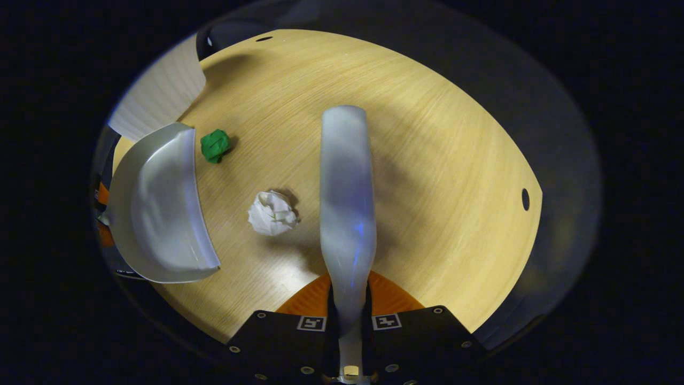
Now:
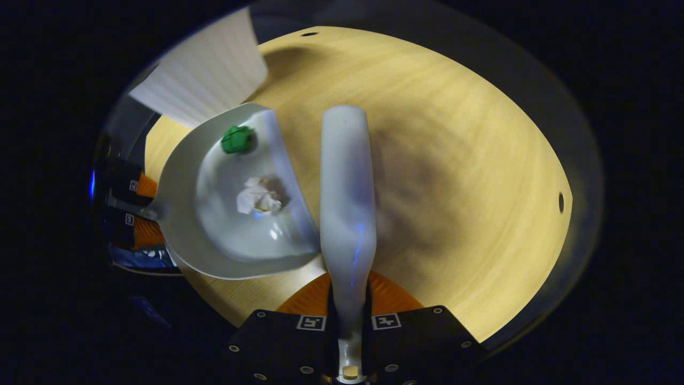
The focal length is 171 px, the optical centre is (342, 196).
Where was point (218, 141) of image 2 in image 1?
[161, 156]
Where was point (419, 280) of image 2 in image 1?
hidden
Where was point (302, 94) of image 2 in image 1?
[226, 106]
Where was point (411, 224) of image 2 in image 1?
[314, 235]
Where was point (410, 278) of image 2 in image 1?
hidden
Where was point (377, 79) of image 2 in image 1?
[300, 82]
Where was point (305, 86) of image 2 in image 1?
[231, 97]
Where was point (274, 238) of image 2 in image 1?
[199, 246]
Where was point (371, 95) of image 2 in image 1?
[287, 100]
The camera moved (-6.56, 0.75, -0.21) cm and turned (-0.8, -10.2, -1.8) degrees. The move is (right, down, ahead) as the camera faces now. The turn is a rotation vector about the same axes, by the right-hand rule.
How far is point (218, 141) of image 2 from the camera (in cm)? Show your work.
Same point in image 1: (161, 156)
Lens distortion: too large to triangulate
Depth by eye ≈ 16.8 cm
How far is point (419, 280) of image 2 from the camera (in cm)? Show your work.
Same point in image 1: hidden, so can't triangulate
Depth by eye ≈ 14.6 cm
